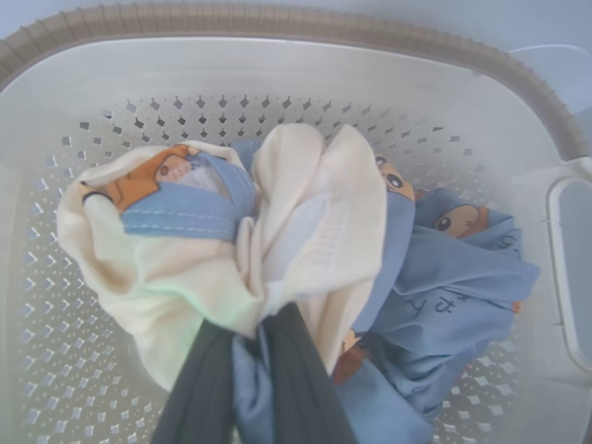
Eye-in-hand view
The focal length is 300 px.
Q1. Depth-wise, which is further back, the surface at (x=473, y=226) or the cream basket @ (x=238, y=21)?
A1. The surface at (x=473, y=226).

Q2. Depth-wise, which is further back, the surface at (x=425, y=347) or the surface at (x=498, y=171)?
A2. The surface at (x=498, y=171).

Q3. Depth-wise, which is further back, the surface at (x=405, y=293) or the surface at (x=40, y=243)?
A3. The surface at (x=405, y=293).

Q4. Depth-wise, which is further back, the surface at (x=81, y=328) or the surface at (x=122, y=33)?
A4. The surface at (x=81, y=328).

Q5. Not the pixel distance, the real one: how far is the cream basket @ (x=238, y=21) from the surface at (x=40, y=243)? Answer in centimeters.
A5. 13.3 cm.

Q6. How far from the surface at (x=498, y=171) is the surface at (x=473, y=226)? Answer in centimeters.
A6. 3.5 cm.

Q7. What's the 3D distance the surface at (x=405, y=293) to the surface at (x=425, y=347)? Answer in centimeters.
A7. 2.6 cm.

